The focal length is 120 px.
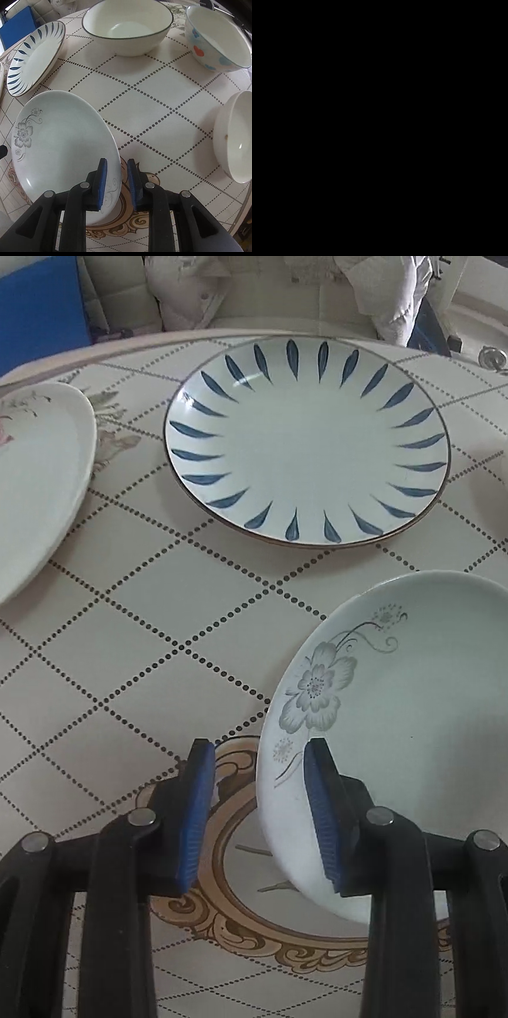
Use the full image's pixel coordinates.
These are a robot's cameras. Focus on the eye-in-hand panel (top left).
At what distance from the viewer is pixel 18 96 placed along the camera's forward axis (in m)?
0.144

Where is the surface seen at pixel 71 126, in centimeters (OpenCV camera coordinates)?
(-7.1, -0.1, 14.5)

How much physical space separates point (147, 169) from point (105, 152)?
62mm

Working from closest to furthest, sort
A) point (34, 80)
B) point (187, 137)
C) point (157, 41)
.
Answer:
point (157, 41) → point (187, 137) → point (34, 80)

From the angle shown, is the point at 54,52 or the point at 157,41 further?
the point at 54,52

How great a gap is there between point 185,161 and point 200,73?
0.130m

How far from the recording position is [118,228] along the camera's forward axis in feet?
0.493

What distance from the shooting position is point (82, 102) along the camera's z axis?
12.7 cm

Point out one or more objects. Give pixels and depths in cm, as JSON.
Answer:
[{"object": "grey-rimmed bowl", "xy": [127, 29], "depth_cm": 15.4}]

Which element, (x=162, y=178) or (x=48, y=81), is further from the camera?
(x=48, y=81)

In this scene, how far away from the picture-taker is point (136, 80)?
15.2cm

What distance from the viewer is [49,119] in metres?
0.152

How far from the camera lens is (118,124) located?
6.04 inches

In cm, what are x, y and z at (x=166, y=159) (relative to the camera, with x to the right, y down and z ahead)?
(5.4, 4.4, 14.6)

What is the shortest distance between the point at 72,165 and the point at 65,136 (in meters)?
0.042

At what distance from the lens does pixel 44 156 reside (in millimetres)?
160

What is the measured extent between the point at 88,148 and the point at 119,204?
98mm

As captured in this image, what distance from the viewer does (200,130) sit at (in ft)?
0.467
